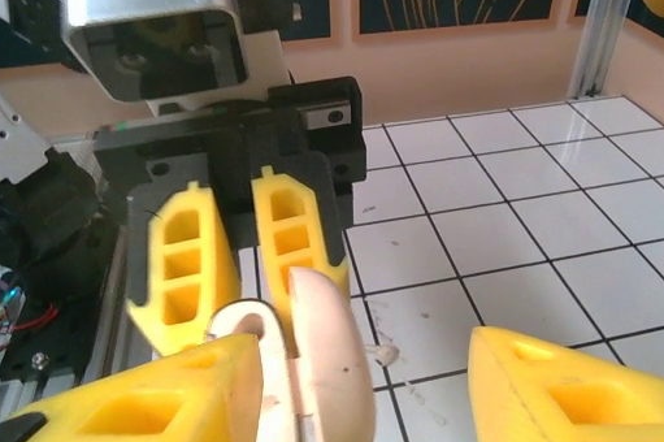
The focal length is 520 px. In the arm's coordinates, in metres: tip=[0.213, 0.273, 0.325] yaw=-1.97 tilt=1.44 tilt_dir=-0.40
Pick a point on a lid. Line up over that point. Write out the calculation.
Lid: at (333, 371)
Going straight down, the gripper lands at: (360, 428)
Offset right in the picture: about -0.006 m
Offset up in the picture: about 0.011 m
Picture right, in the arm's axes = (cos(yaw), sin(yaw)) = (cos(-1.97), sin(-1.97)) = (-0.389, -0.921)
Picture up, in the arm's axes = (-sin(yaw), cos(yaw)) = (0.921, -0.389)
Move = offset right * picture right + offset up * picture up = -0.006 * (-0.389, -0.921) + 0.011 * (0.921, -0.389) = (0.012, 0.001) m
Target = tip + move = (0.213, 0.273) + (0.012, 0.001) = (0.225, 0.274) m
Length of the move = sqrt(0.012^2 + 0.001^2) = 0.012 m
Lined up before moving (within 0.02 m)? 0.012 < 0.02, so yes
